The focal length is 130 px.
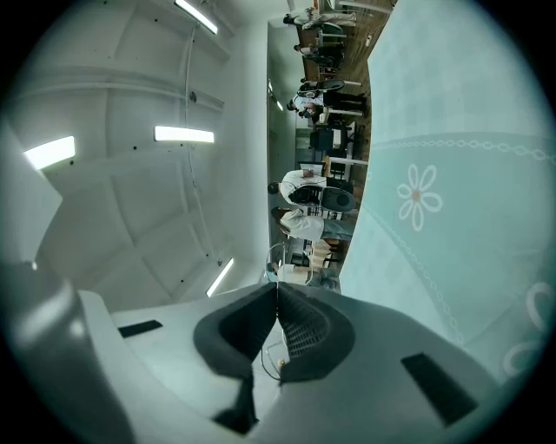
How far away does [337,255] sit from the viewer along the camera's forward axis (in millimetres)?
3051

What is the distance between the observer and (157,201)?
2.06 metres

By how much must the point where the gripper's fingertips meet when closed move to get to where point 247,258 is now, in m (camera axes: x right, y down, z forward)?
(-1.115, 1.405, 4.669)

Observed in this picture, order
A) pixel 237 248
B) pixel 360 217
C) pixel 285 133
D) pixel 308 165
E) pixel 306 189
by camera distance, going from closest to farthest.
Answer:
pixel 360 217
pixel 306 189
pixel 308 165
pixel 237 248
pixel 285 133

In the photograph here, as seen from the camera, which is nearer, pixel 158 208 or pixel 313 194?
pixel 313 194

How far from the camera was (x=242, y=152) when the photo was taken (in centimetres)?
320.8

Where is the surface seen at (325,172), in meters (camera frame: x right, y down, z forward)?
(0.779, -0.778, 1.972)

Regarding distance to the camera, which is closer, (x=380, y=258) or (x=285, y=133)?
(x=380, y=258)

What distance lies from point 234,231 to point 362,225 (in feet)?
13.84

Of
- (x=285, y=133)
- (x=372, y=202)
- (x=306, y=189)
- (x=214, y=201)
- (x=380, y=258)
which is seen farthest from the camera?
(x=285, y=133)

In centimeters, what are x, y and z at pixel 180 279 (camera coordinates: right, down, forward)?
(-242.4, 149.4, 269.2)

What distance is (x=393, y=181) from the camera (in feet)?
1.00

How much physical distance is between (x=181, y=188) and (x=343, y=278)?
3.32 meters

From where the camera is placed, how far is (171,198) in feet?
7.75

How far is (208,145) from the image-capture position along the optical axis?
292.7cm

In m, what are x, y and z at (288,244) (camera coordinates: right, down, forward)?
(0.547, 1.134, 5.930)

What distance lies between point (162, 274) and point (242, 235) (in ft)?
8.51

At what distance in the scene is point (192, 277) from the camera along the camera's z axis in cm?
308.4

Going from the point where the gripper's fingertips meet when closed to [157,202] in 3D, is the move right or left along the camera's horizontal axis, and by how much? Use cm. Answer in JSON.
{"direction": "left", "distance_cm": 235.8}

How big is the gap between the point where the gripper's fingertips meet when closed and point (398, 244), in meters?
0.37

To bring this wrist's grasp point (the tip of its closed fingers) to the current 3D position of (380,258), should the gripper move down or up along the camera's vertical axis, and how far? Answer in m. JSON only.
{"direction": "down", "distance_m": 0.072}

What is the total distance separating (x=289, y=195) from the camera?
1.67m

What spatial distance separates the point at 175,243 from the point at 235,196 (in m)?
2.07

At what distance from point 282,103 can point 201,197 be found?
5447 mm

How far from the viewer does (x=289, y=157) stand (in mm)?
5842

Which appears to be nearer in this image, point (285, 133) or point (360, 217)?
point (360, 217)

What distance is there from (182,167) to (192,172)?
0.80 m
